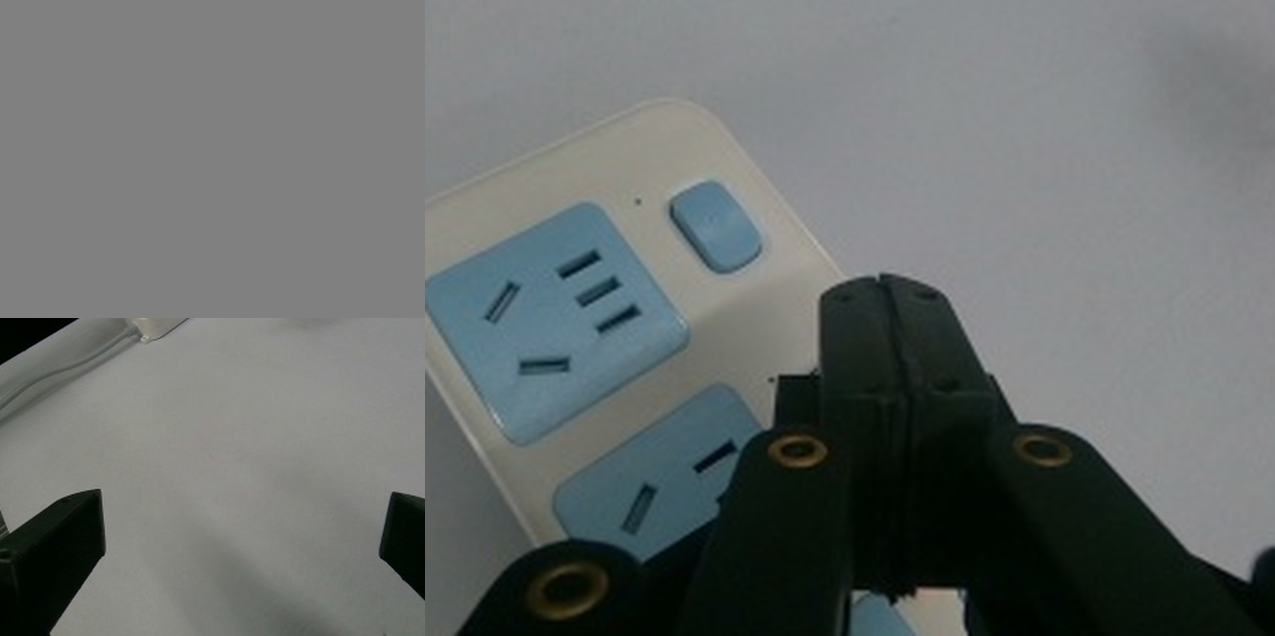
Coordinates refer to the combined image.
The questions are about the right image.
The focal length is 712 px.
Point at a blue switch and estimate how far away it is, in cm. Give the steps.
Location: (714, 226)
Edges: (689, 189), (744, 267)
Size in pixels = √((744 - 689)² + (267 - 189)²) = 95 px
Physical size ≈ 1.8 cm
Depth = focal length × physical size / size in pixels = 712 × 1.8 / 95 = 13.5 cm
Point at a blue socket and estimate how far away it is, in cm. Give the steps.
Location: (550, 318)
Edges: (466, 370), (640, 260)
Size in pixels = √((640 - 466)² + (370 - 260)²) = 206 px
Physical size ≈ 3.4 cm
Depth = focal length × physical size / size in pixels = 712 × 3.4 / 206 = 11.8 cm
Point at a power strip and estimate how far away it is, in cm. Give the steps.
Location: (609, 177)
Edges: (460, 426), (800, 219)
Size in pixels = √((800 - 460)² + (426 - 219)²) = 398 px
Physical size ≈ 6.9 cm
Depth = focal length × physical size / size in pixels = 712 × 6.9 / 398 = 12.3 cm
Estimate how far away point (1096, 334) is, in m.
0.18
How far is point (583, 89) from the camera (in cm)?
17.5
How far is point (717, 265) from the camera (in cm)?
13.0
